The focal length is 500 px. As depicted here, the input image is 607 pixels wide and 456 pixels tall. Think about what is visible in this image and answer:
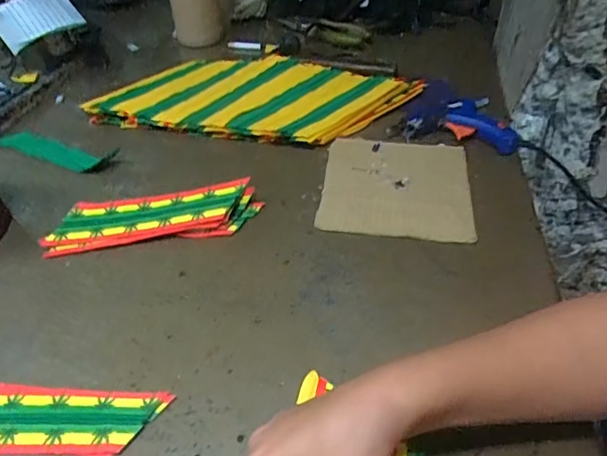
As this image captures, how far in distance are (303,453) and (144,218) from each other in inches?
12.30

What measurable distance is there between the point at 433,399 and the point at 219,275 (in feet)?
0.79

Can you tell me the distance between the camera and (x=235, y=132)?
1.984ft

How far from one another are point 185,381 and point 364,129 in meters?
0.38

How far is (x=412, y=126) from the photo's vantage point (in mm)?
578

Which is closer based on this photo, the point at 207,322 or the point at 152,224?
the point at 207,322

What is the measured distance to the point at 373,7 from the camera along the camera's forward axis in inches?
32.76

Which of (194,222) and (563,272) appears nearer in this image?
(194,222)

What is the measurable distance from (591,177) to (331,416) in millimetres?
469

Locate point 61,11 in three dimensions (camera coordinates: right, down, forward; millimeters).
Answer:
(-337, -301, 690)

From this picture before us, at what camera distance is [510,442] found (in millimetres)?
339

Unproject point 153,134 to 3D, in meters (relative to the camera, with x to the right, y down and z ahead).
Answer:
(-0.194, -0.121, 0.643)

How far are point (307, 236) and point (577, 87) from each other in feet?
1.06

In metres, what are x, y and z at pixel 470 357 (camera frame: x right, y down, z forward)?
(0.094, 0.073, 0.281)

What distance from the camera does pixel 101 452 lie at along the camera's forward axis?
33.4cm

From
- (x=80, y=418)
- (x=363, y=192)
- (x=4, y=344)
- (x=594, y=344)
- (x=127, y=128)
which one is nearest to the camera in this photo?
(x=594, y=344)

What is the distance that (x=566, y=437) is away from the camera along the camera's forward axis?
341 mm

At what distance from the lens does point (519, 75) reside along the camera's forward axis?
669 mm

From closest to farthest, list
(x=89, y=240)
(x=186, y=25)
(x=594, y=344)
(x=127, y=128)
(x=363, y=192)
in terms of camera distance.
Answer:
1. (x=594, y=344)
2. (x=89, y=240)
3. (x=363, y=192)
4. (x=127, y=128)
5. (x=186, y=25)

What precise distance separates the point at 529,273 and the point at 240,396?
0.28m

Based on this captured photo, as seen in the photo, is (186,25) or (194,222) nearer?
(194,222)

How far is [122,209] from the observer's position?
19.68 inches

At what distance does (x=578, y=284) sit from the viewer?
0.68m
